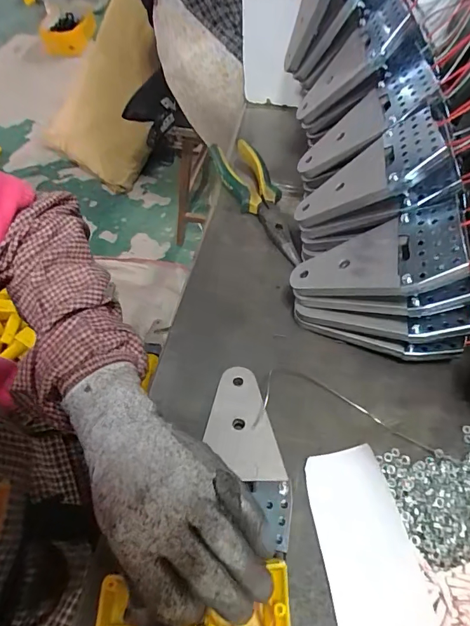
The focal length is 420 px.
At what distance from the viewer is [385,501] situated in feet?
0.977

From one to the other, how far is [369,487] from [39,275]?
295 millimetres

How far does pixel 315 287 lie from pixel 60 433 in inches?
13.44

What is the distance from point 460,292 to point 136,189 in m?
1.592

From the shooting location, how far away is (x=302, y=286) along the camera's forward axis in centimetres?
35.3

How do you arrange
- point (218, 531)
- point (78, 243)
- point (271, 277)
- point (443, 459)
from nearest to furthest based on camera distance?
point (218, 531), point (443, 459), point (78, 243), point (271, 277)

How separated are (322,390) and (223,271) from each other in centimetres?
15.6

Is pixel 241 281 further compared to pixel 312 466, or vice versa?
pixel 241 281

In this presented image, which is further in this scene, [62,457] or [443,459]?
[62,457]

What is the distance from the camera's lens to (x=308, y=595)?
28.0cm

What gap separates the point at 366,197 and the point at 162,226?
132.1 cm

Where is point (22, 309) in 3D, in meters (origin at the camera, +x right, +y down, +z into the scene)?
(-0.171, -0.003, 0.340)

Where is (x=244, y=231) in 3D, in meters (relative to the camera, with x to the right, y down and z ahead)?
(0.011, -0.087, 0.452)

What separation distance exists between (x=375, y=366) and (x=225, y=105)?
2.808 ft

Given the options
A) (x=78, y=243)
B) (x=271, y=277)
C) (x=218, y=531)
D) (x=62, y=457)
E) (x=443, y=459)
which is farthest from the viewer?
(x=62, y=457)

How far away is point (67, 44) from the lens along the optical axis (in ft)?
7.371

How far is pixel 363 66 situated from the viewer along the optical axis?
0.394 metres

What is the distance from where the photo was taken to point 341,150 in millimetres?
396

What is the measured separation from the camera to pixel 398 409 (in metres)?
0.347

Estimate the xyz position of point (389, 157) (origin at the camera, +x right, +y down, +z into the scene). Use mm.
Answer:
(126, -127, 343)

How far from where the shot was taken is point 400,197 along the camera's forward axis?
0.324 m

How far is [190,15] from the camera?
937 mm

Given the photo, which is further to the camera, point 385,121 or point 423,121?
point 385,121
